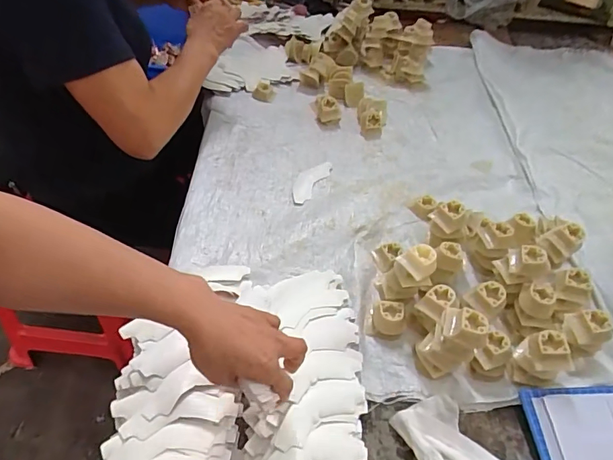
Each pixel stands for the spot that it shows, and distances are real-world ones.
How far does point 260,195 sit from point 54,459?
0.855 metres

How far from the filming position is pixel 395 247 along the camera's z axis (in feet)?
2.242

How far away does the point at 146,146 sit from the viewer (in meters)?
0.647

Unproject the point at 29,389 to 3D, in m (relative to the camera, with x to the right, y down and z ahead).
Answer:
(-0.716, 0.413, 1.144)

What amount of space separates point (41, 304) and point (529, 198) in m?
0.765

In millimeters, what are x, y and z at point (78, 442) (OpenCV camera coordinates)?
(-553, 516, 1080)

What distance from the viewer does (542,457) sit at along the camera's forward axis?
50.1 centimetres

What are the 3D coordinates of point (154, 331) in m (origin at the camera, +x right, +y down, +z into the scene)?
(-0.178, 0.118, 0.523)

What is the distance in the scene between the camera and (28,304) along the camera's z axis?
1.038 feet

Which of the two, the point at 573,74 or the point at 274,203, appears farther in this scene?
the point at 573,74

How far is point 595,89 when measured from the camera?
3.709ft

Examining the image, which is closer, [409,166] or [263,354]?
[263,354]

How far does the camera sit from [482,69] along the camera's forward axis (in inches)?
44.57

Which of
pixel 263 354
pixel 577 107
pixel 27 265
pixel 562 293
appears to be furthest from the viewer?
pixel 577 107

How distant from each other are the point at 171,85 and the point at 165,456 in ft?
1.652

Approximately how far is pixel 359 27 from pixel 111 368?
1.073 metres

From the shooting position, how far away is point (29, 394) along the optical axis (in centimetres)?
113.7

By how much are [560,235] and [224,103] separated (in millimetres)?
651

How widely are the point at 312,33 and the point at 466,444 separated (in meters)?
0.962

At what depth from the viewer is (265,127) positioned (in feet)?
2.887

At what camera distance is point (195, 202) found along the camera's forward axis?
2.350 ft

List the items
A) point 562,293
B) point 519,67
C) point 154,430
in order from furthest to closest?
point 519,67, point 562,293, point 154,430

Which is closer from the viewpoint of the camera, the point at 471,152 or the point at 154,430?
the point at 154,430
